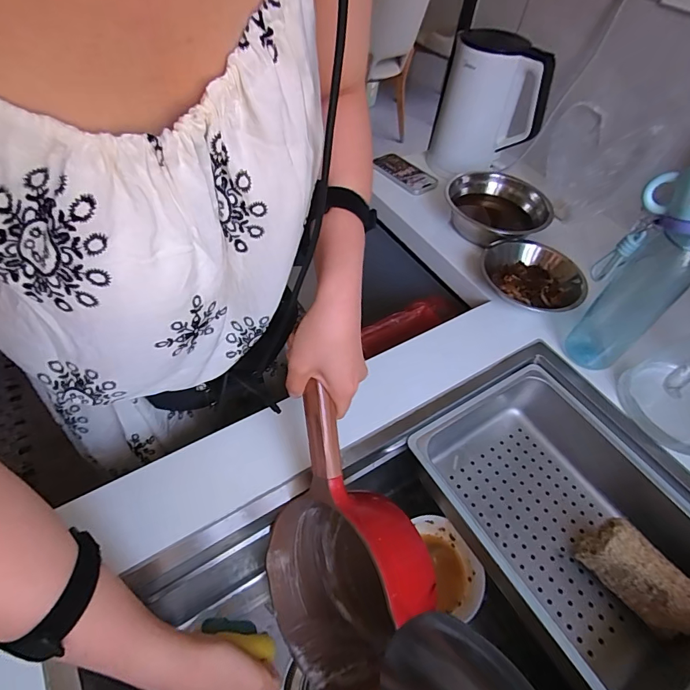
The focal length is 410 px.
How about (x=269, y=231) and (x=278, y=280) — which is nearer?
(x=269, y=231)

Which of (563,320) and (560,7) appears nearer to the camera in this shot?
(563,320)

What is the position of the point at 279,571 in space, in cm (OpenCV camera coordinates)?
(-7.7, 26.7, 47.9)

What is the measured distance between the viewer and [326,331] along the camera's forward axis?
366 millimetres

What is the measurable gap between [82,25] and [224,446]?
1.262 ft

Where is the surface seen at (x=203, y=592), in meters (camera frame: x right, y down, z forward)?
(-0.178, 0.311, 0.511)

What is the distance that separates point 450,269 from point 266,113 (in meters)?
0.549

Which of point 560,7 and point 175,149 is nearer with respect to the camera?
point 175,149

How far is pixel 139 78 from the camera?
0.192 metres

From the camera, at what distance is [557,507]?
0.574 m

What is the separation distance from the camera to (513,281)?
0.677 meters

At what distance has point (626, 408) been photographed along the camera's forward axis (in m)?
0.560

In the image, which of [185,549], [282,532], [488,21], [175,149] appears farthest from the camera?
[488,21]

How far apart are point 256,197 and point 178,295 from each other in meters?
0.083

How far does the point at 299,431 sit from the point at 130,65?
382 mm

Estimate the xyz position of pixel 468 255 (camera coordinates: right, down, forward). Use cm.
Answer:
(21.8, -15.9, 71.6)

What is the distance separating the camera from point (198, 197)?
24.0 cm

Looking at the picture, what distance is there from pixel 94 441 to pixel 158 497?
175 mm

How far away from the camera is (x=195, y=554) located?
0.423 meters

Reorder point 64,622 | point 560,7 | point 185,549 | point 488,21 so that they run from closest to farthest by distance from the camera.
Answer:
1. point 64,622
2. point 185,549
3. point 560,7
4. point 488,21

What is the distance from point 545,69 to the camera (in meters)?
0.709

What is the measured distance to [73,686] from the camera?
0.337 metres

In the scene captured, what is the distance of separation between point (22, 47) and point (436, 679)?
0.290 meters
